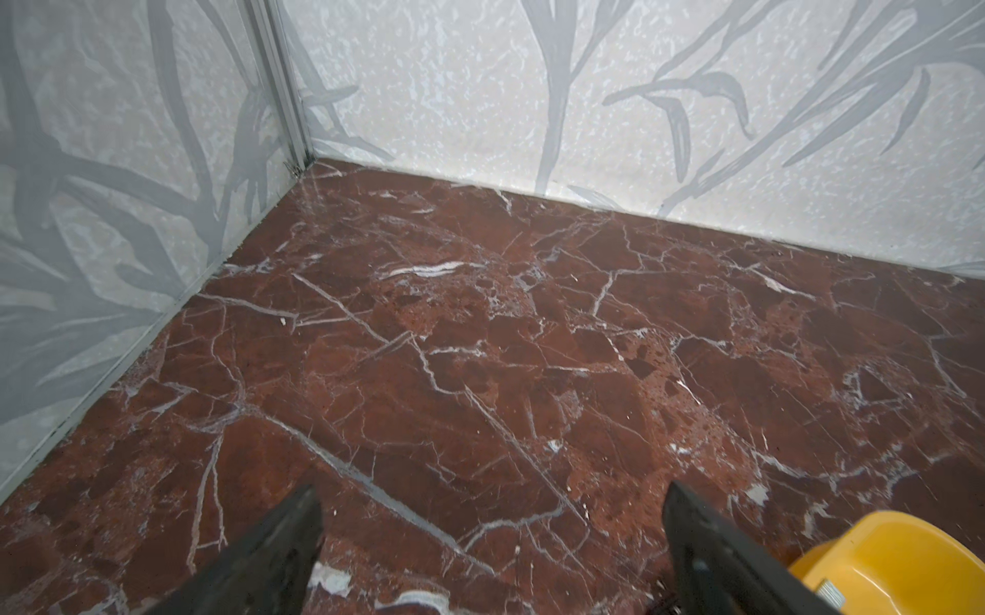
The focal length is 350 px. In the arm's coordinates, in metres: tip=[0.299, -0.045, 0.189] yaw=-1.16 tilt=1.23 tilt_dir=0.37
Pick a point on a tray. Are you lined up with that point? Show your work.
Tray: pixel (895, 554)
Spot straight below the gripper: (456, 596)
Gap right in the image ~ 0.304 m
Gap up in the image ~ 0.018 m
Image right, in the arm's axes = (cos(yaw), sin(yaw)) = (cos(-1.16), sin(-1.16)) = (0.399, -0.917)
Image up, in the arm's axes = (-sin(yaw), cos(yaw)) = (0.917, 0.399)
Move = gap right * image right + gap up * image up = 0.304 * (0.399, -0.917) + 0.018 * (0.917, 0.399) = (0.138, -0.272) m
New position = tip + move = (0.299, -0.045) + (0.138, -0.272) = (0.437, -0.317) m
Length of the move = sqrt(0.138**2 + (-0.272)**2) = 0.305 m
Lined up (within 0.02 m)? 0.305 >= 0.02, so no
